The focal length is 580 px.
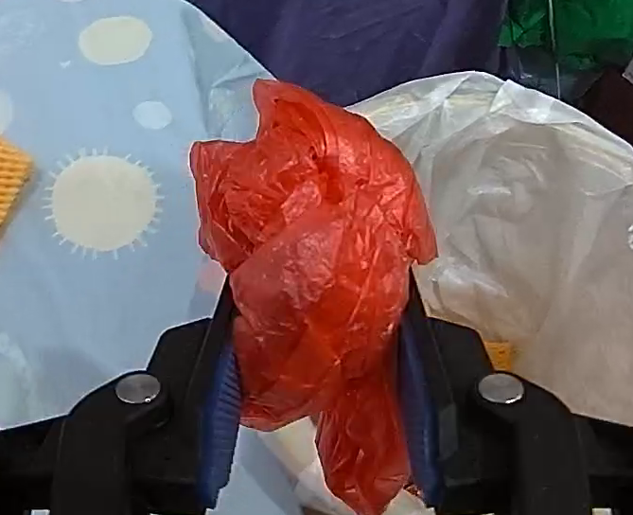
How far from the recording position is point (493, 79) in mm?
322

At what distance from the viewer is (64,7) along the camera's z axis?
387 mm

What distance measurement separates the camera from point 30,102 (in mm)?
336

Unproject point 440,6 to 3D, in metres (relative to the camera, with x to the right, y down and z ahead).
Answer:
(0.154, -0.303, 0.653)

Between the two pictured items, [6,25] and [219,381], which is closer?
[219,381]

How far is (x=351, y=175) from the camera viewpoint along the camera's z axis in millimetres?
107

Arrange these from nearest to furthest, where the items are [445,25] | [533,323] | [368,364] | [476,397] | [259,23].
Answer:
[476,397] → [368,364] → [533,323] → [259,23] → [445,25]

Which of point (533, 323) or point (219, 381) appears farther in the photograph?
point (533, 323)

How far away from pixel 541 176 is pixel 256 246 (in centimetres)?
29.6

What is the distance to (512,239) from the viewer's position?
0.400 metres

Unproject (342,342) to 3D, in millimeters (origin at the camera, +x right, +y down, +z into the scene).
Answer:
(4, 15, 100)

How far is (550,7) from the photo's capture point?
66.7cm

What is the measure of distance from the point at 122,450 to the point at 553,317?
1.244 feet

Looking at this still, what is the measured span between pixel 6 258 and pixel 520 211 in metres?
0.322

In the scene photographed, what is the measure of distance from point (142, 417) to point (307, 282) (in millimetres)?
34

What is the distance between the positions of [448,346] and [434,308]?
404 mm

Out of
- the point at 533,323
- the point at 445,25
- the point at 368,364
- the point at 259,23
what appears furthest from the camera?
the point at 445,25

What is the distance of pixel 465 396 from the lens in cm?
8.6

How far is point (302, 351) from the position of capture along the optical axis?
0.326 ft

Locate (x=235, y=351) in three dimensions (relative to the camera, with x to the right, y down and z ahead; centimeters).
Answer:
(-1.4, 1.7, 10.1)

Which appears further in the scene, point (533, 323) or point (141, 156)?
point (533, 323)

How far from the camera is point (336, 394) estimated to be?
112 mm

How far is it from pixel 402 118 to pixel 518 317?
214mm
